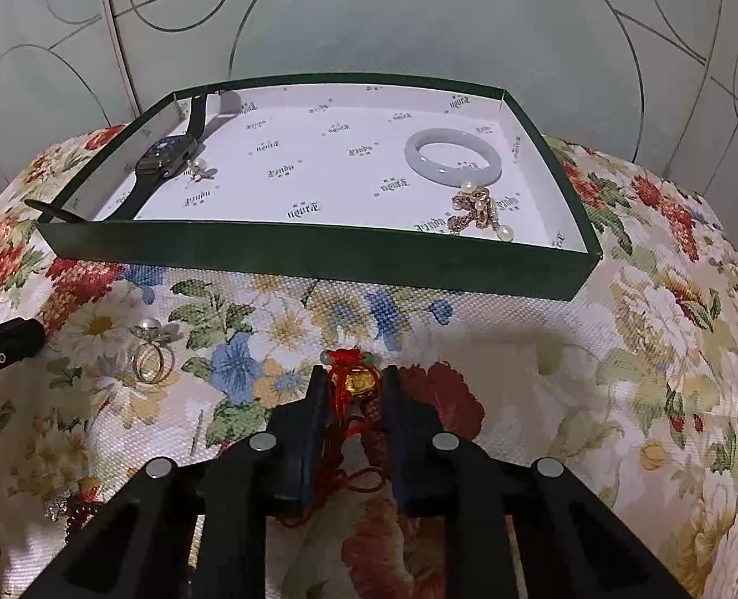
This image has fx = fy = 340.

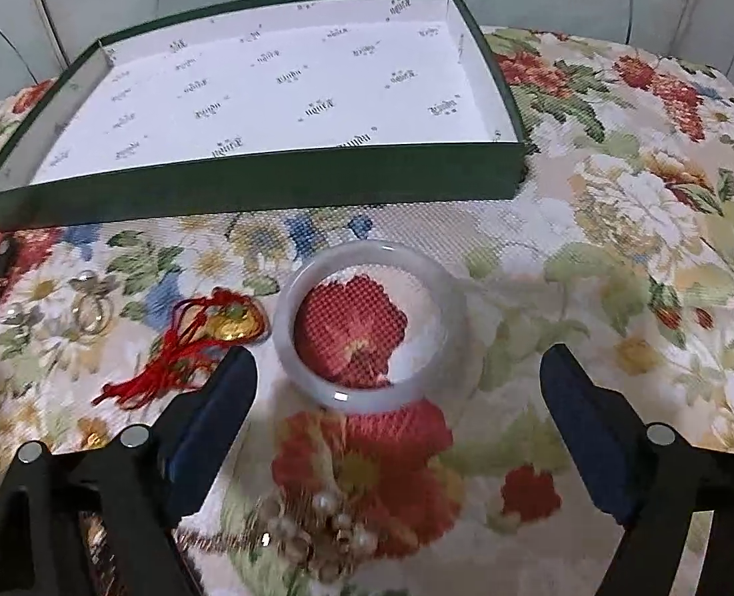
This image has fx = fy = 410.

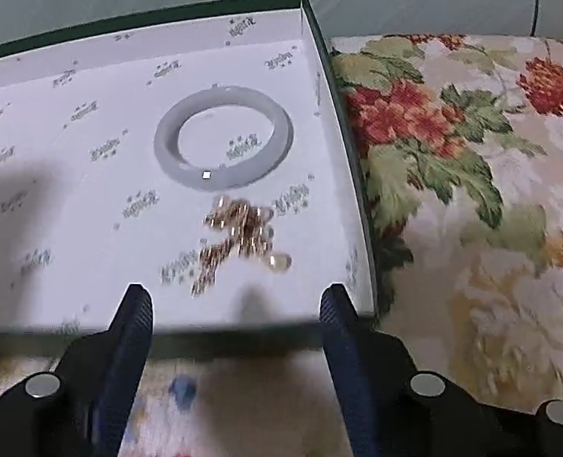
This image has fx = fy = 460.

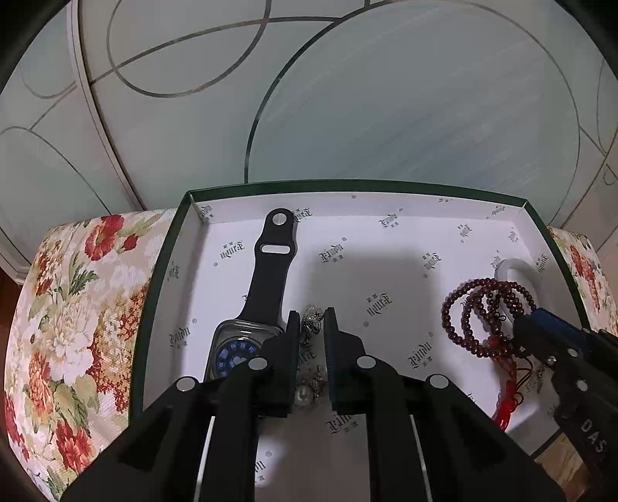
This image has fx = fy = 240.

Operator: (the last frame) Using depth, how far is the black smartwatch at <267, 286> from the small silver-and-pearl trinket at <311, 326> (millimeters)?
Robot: The distance of the black smartwatch at <267, 286> from the small silver-and-pearl trinket at <311, 326> is about 39 mm.
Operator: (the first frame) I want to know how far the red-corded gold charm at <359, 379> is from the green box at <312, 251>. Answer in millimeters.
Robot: The real-world distance between the red-corded gold charm at <359, 379> and the green box at <312, 251> is approximately 57 mm.
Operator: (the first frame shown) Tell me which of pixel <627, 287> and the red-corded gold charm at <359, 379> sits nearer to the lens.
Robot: Measured from the camera, the closer of pixel <627, 287> and the red-corded gold charm at <359, 379> is the red-corded gold charm at <359, 379>.
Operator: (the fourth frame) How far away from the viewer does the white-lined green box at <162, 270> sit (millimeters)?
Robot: The estimated depth of the white-lined green box at <162, 270> from the camera is 121 mm.
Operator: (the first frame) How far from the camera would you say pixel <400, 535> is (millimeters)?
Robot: The z-distance from the camera to pixel <400, 535> is 96 mm.
